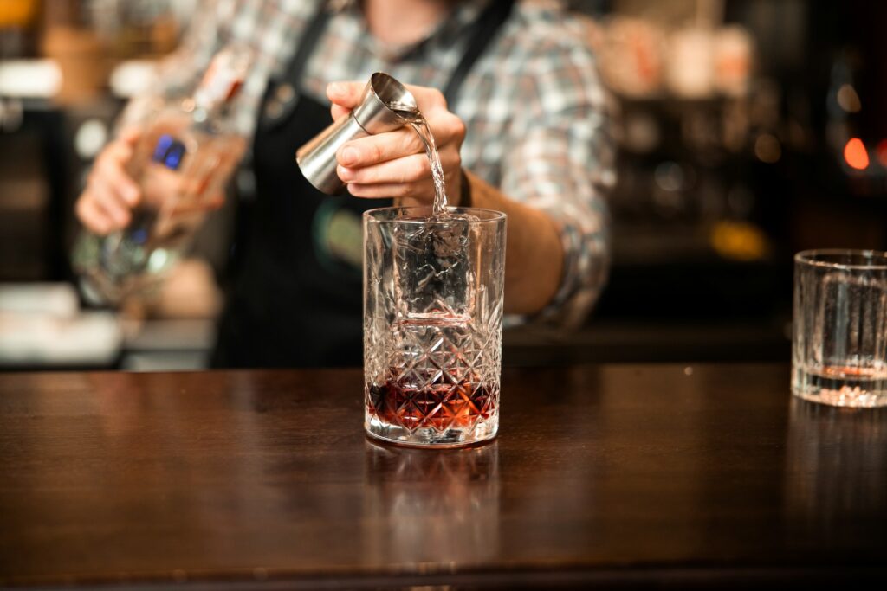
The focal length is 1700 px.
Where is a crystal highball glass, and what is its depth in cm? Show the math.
Position in the image: (433, 324)
Endpoints: (430, 208), (431, 445)
Apparent size = √((431 − 430)² + (445 − 208)²) = 237 px
True size ≈ 14.5 cm
Depth = focal length × true size ÷ apparent size = 1700 × 14.5 ÷ 237 = 104.0 cm
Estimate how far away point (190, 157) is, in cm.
137.6
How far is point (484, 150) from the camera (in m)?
1.598
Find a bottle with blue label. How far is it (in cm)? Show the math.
Position in the image: (171, 184)
Endpoints: (103, 301), (247, 49)
Apparent size = √((247 − 103)² + (301 − 49)²) = 290 px
True size ≈ 24.0 cm
Depth = focal length × true size ÷ apparent size = 1700 × 24.0 ÷ 290 = 140.7 cm
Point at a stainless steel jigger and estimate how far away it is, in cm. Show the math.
Position in the image: (355, 128)
Endpoints: (305, 176), (403, 86)
Apparent size = √((403 − 305)² + (176 − 86)²) = 133 px
True size ≈ 8.3 cm
Depth = focal length × true size ÷ apparent size = 1700 × 8.3 ÷ 133 = 106.1 cm
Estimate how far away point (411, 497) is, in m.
0.963
